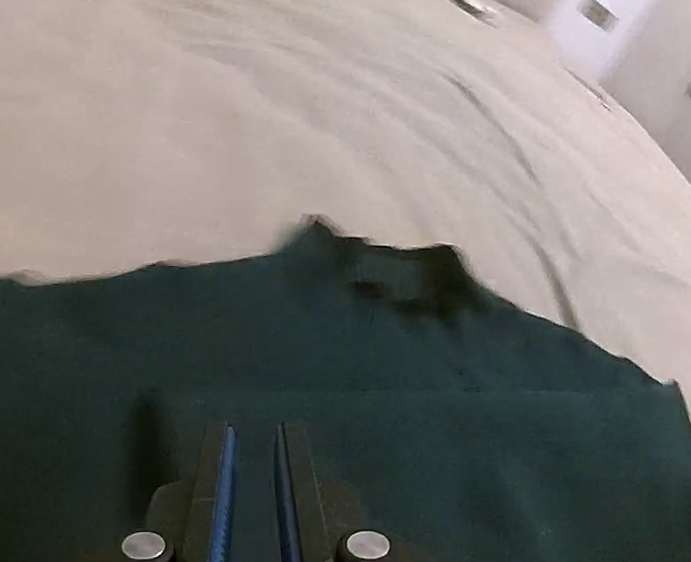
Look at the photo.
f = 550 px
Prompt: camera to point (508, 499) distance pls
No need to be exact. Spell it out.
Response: twenty-three centimetres

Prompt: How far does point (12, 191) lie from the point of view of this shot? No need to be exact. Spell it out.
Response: twenty-three centimetres

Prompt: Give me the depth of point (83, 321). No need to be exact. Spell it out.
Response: twenty centimetres

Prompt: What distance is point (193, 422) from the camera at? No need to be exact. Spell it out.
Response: nineteen centimetres

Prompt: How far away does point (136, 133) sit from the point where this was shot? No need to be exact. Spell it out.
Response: thirty-one centimetres

